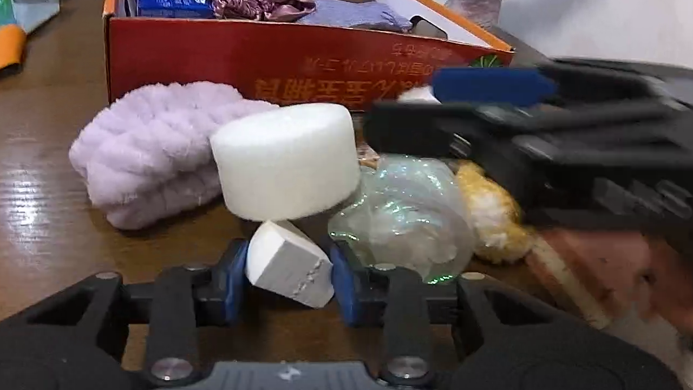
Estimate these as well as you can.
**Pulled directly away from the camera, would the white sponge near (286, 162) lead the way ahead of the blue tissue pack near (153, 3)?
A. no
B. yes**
A. no

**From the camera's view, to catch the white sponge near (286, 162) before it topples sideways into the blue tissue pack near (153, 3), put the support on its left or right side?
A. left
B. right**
A. left

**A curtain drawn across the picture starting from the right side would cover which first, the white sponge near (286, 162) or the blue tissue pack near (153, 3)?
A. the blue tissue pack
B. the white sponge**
B. the white sponge

